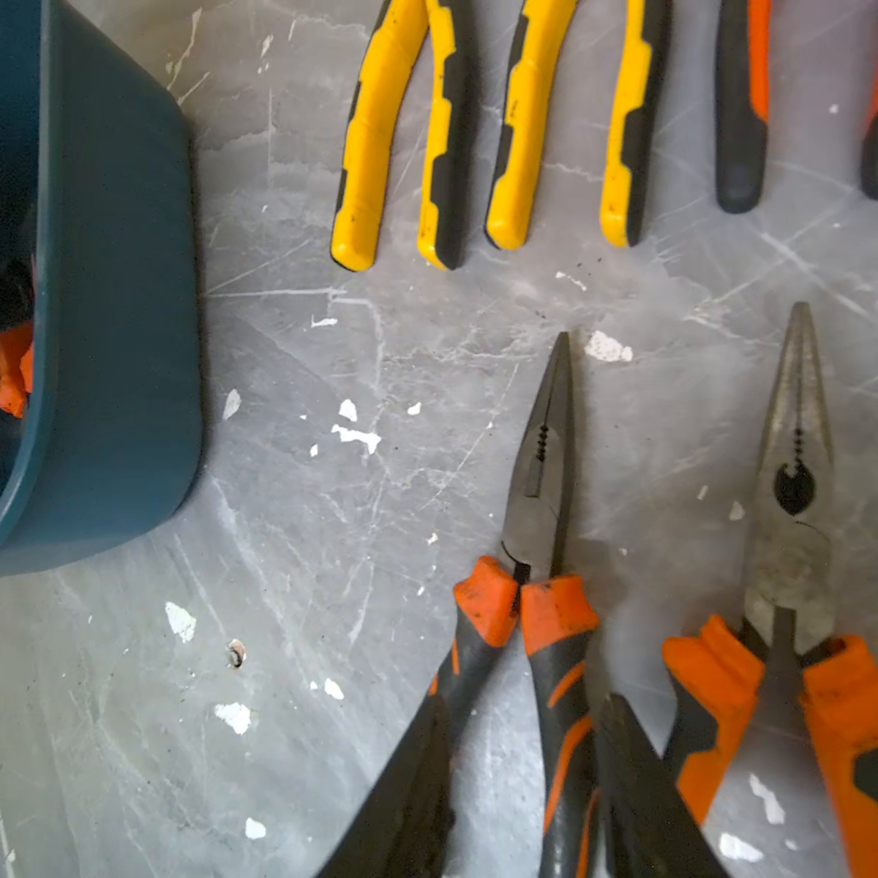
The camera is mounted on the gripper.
Query: What side-to-side motion aligns the claw with the orange-handled pliers at (x=866, y=708)? Give it in centimeters. Roughly is fine.
Result: right: 7
Query: What side-to-side motion aligns the claw with the dark teal storage box at (x=27, y=483)? Give it in centimeters. Roughly is fine.
Result: left: 15
Query: Must the jaws be moved left so they line up with the yellow-and-black plier at (x=442, y=239)?
Result: Yes.
Query: how far is the hand from the orange-and-black plier at (x=515, y=590) at the finger tips
Give it in centimeters. Roughly is fine. Number only.
Result: 5
